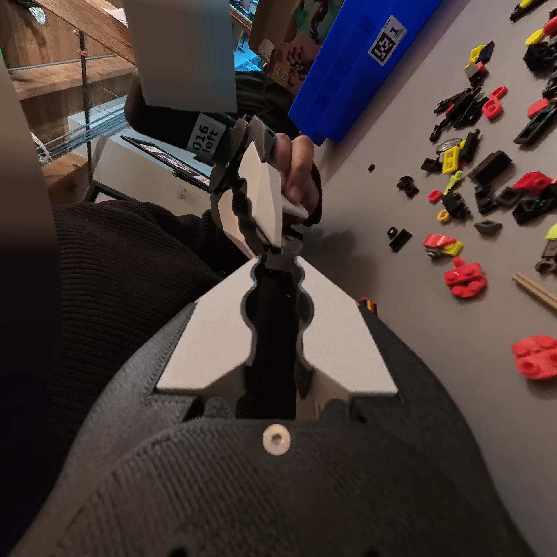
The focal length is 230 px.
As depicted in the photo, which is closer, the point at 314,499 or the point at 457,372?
the point at 314,499

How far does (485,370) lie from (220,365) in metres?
0.115

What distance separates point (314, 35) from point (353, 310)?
0.500 meters

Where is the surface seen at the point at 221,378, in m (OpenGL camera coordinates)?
(-0.016, -0.028, -0.066)

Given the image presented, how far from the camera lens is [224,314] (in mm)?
88

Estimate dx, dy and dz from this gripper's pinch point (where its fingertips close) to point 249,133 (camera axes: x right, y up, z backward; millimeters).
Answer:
(-25, 110, -48)

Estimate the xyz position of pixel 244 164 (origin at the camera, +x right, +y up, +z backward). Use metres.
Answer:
(-0.027, 0.093, -0.190)

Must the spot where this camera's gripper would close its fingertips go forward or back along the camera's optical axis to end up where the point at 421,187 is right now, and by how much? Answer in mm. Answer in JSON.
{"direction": "forward", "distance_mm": 34}

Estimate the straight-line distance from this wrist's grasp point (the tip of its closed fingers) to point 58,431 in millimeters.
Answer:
204

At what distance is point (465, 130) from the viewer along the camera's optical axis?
170 mm

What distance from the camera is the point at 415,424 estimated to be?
56 millimetres

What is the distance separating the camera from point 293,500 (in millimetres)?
42

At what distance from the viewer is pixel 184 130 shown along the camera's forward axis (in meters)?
0.212

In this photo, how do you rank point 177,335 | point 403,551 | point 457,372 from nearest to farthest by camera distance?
point 403,551, point 177,335, point 457,372

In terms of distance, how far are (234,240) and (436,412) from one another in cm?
15.8

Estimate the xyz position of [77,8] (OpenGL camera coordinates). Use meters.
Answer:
(-1.171, 1.570, -1.360)

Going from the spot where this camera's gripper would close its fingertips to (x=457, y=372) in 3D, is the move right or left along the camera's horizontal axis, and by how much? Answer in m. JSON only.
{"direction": "right", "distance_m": 0.086}

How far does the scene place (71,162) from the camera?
3622 millimetres

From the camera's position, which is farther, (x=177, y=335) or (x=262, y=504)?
(x=177, y=335)

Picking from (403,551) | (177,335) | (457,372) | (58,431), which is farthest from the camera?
(58,431)

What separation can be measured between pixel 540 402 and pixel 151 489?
0.127 meters

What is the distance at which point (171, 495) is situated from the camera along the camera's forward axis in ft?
0.139

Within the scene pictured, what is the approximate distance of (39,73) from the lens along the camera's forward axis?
271.5 cm

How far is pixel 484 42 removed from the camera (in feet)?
0.624

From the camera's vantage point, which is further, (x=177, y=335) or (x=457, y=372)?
(x=457, y=372)

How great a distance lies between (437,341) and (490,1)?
302 mm

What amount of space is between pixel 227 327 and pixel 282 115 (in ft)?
3.758
